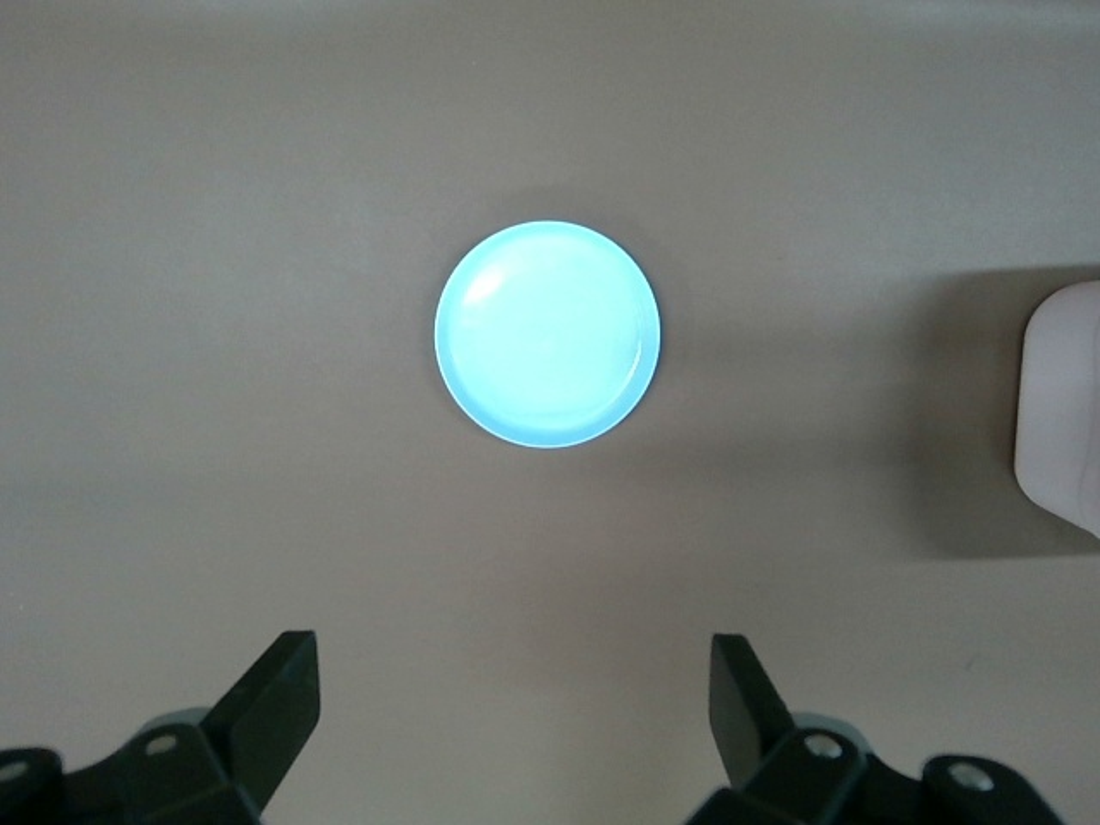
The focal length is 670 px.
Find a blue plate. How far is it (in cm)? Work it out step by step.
Pixel: (547, 322)
Opposite edges: (547, 222), (547, 447)
Span in pixels = 447 − 222 = 225 px
Actual span ≈ 18.6 cm
Distance = focal length × actual span / span in pixels = 670 × 18.6 / 225 = 55.4 cm
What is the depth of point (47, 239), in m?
0.555
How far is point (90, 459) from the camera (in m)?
0.587
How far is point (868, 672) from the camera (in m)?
0.621
